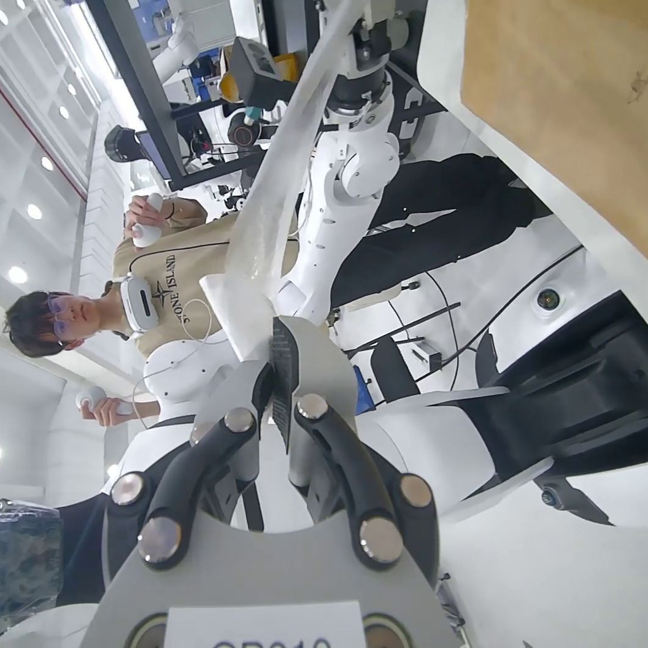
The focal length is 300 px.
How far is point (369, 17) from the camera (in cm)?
20.6
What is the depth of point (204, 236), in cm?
75.9
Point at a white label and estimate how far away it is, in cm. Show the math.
Location: (316, 624)
Opposite edges: (167, 624), (362, 624)
Span in the image = 362 - 167 = 195 px
Physical span: about 3.1 cm
Distance = focal length * physical span / span in the image = 300 * 3.1 / 195 = 4.8 cm
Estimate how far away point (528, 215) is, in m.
0.828
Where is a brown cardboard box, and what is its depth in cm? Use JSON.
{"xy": [583, 84], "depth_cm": 13.0}
